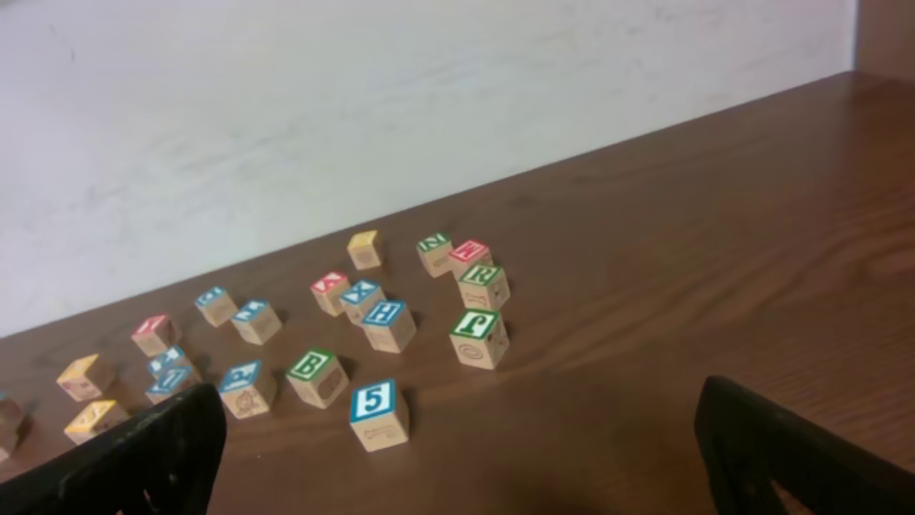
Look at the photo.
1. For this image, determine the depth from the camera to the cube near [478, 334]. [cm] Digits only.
32.5
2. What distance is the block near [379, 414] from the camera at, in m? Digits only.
0.290
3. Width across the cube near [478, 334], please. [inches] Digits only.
1.6
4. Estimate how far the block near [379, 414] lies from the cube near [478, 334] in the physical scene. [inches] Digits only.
3.4
